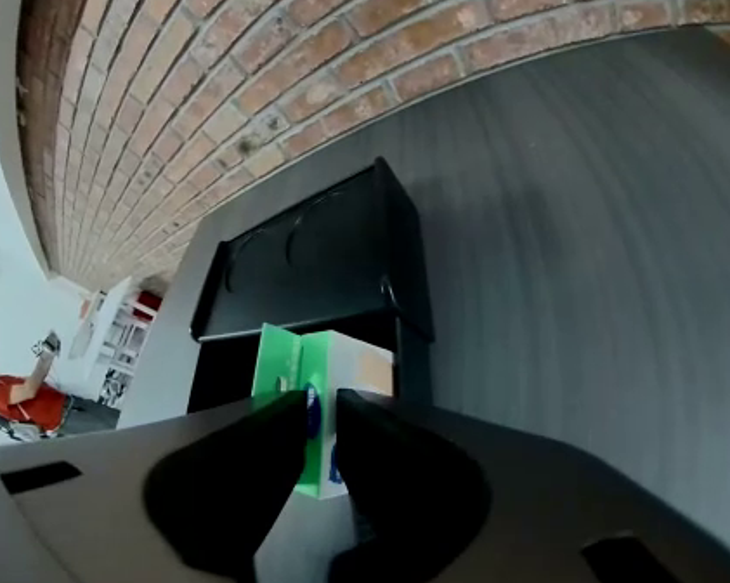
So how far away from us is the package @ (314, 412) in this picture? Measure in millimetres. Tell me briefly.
The package @ (314, 412) sits 113 mm from the camera.

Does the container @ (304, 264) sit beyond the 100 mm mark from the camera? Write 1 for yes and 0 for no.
1

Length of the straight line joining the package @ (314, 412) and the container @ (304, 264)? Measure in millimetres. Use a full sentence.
The estimated distance from the container @ (304, 264) to the package @ (314, 412) is 135 mm.

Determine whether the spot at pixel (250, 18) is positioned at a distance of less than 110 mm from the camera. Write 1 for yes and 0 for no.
0

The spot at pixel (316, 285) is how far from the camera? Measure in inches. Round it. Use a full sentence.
The estimated depth of the spot at pixel (316, 285) from the camera is 8 in.

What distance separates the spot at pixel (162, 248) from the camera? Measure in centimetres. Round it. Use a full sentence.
The estimated depth of the spot at pixel (162, 248) from the camera is 93 cm.

